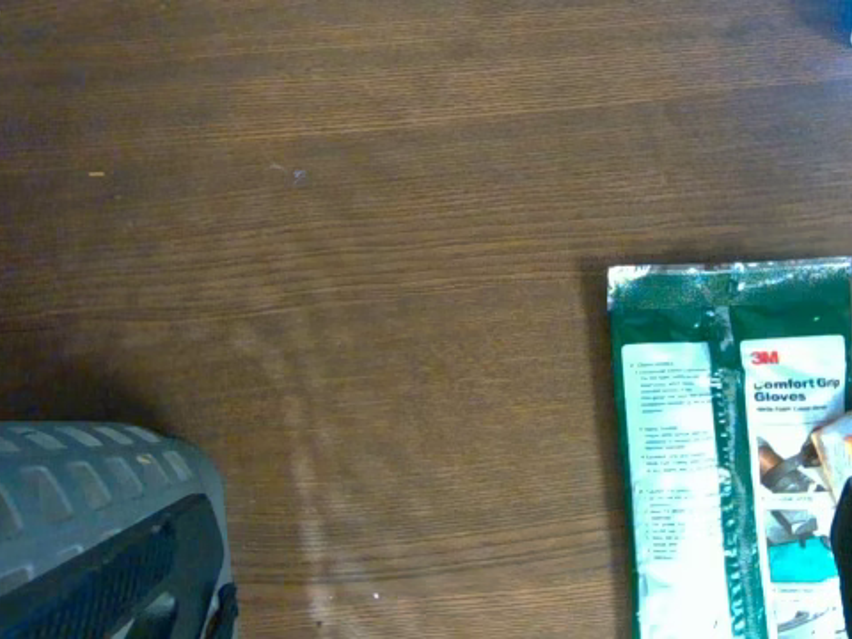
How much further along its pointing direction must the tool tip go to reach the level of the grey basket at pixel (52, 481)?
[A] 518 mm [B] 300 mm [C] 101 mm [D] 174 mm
[C]
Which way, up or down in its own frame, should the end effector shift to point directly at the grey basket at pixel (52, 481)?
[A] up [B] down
[B]
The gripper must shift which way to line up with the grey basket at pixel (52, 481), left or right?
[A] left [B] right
[A]
